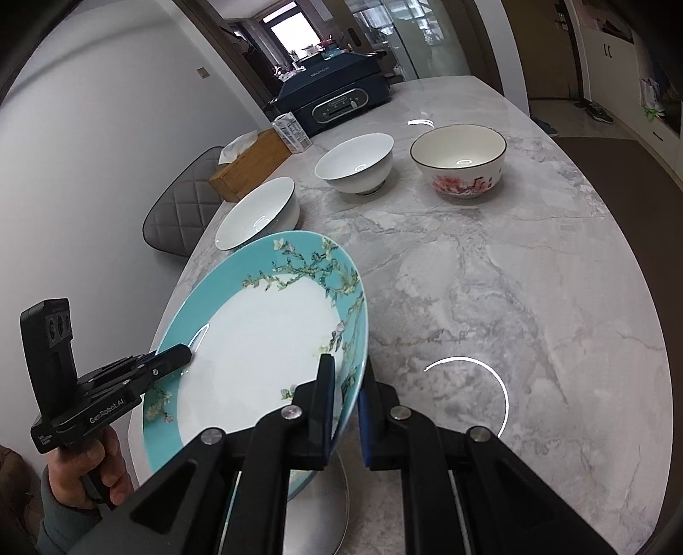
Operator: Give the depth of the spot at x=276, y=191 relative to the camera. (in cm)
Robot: 40.9 cm from the camera.
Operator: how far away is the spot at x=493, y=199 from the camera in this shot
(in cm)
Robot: About 25.2 cm.
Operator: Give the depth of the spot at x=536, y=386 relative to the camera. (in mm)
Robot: It's roughly 147 mm from the lens.
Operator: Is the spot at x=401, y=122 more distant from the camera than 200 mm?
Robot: Yes.
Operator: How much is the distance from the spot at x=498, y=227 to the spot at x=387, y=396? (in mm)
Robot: Roughly 232 mm in a straight line.
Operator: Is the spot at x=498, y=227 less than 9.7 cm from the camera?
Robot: No.
